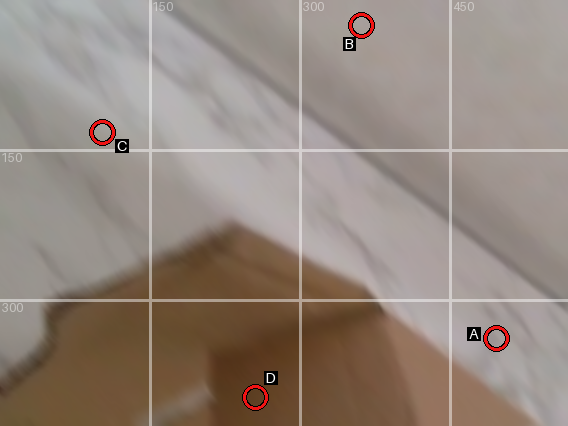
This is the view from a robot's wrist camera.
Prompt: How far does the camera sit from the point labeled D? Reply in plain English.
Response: About 206 mm.

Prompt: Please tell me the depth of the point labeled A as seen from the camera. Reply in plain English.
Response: It's about 607 mm away.

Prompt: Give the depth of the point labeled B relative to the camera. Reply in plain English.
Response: Close to 487 mm.

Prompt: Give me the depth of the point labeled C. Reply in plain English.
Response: The camera is 370 mm from the point labeled C.

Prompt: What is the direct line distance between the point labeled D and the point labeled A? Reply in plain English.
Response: That's roughly 447 mm.

